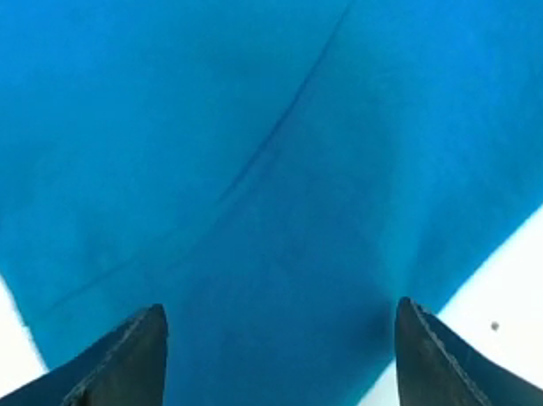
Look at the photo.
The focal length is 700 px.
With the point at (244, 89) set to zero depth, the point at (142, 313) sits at -21 millimeters.
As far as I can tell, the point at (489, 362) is 105 millimeters from the camera.
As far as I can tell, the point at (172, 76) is 163 millimeters from the camera.
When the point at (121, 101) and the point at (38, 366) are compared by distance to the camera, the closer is the point at (121, 101).
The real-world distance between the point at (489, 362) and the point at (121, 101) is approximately 105 millimeters.
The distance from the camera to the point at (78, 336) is 175 millimeters.
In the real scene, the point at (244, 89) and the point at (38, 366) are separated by 109 millimeters, point to point.
